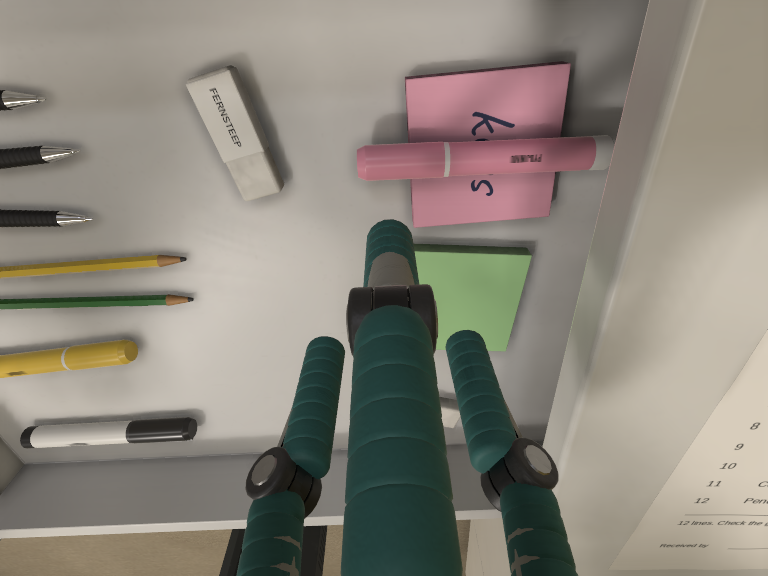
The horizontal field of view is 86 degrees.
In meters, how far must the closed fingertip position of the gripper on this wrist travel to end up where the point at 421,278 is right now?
0.124

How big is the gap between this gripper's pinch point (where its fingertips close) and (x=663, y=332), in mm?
99

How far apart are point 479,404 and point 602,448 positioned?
0.105 metres

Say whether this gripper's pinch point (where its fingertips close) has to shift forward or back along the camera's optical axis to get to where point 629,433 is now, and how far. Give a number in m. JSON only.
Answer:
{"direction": "forward", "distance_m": 0.048}

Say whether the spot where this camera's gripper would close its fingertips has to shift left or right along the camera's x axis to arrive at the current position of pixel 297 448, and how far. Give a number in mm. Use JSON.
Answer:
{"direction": "left", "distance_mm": 26}

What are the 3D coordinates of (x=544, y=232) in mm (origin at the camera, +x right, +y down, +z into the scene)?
(96, -33, 247)

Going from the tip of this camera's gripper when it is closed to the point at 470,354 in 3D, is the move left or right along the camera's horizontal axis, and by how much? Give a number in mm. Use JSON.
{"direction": "right", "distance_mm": 25}

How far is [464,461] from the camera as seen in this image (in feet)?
1.127

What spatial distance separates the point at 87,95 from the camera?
0.204 meters

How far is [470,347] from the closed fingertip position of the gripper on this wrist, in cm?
2.6

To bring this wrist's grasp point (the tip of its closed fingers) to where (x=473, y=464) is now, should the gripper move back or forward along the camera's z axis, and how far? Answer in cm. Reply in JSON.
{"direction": "back", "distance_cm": 2.1}

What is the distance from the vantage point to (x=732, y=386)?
0.536 feet

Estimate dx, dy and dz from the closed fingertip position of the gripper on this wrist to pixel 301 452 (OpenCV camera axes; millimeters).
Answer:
(-25, 28, -24)

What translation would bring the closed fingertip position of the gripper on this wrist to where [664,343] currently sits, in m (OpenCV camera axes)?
(0.100, 0.005, 0.020)

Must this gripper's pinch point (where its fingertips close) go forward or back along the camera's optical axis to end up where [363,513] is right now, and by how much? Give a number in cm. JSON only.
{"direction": "back", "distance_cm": 8.5}

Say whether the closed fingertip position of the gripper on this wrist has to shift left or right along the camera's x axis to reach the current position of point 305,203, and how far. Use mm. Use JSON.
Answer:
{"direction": "left", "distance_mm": 48}

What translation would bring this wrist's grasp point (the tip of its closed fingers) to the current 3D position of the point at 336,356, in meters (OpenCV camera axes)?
(-0.019, 0.008, 0.008)

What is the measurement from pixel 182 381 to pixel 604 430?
0.283 m

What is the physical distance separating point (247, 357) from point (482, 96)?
22.9cm

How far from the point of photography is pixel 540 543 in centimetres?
8.9
